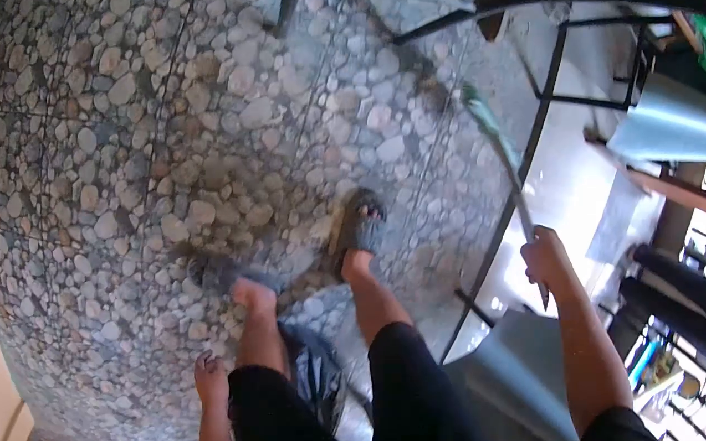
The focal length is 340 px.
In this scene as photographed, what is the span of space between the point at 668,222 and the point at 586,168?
44.43 inches

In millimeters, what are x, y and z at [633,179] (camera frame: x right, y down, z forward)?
(1452, -233, 1313)

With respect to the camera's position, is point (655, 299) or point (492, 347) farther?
point (655, 299)

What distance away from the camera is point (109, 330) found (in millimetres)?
966

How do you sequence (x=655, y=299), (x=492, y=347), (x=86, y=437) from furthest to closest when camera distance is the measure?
(x=655, y=299), (x=86, y=437), (x=492, y=347)

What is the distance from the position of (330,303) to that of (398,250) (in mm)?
295

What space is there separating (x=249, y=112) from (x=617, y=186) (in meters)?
1.680

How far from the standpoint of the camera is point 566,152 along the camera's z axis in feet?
3.996

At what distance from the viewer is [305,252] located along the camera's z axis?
3.404 ft

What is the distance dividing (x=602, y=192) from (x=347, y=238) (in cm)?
129.8

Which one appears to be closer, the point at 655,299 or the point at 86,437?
the point at 86,437

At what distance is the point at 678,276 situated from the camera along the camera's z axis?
1.543 m

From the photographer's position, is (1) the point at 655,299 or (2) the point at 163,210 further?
(1) the point at 655,299

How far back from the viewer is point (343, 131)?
0.948 metres

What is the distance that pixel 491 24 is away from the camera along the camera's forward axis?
0.939m

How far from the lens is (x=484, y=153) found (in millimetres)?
1102

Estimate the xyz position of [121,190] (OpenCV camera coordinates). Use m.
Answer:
(-0.674, -0.094, 0.823)

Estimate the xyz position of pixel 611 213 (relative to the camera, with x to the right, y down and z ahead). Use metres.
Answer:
(1.334, -0.052, 1.396)

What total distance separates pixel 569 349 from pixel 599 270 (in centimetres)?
164.5

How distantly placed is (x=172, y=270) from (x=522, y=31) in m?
1.446

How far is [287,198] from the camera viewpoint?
97.9cm

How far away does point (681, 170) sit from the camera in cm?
147.0

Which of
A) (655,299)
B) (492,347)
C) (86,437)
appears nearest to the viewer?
(492,347)
